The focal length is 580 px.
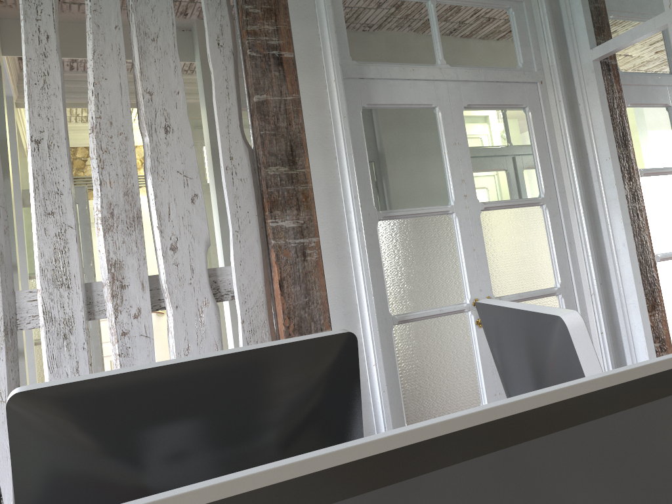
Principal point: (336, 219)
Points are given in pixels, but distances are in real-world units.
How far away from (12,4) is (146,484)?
3.17 m

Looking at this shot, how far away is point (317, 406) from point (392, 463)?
24.2 inches

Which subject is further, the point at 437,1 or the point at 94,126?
the point at 437,1

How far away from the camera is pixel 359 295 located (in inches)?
84.3

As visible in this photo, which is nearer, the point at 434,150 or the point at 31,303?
the point at 31,303

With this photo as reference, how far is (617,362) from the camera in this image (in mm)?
2630

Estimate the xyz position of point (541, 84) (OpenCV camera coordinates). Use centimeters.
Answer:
(97, -64, 274)

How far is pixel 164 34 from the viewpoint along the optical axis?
204 centimetres

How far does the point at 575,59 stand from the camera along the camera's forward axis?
275 centimetres

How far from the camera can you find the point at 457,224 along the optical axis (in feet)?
8.01

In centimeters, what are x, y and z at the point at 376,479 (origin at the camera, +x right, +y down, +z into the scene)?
(2, 12, 27)

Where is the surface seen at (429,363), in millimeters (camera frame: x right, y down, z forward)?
(370, 568, 2297)

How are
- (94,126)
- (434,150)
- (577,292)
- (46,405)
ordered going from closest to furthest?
1. (46,405)
2. (94,126)
3. (434,150)
4. (577,292)

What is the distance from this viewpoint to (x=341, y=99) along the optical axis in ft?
7.27

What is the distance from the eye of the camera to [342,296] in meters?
2.12

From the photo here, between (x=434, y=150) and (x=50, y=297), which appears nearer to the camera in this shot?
(x=50, y=297)

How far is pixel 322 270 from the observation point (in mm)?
2104

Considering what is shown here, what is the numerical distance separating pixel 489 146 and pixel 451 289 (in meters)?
0.68

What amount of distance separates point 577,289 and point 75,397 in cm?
238

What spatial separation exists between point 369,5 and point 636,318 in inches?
70.9

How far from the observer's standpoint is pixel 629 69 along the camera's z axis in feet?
10.0

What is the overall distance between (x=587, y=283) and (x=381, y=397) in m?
1.17

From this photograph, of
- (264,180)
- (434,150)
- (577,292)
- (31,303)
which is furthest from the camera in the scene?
(577,292)
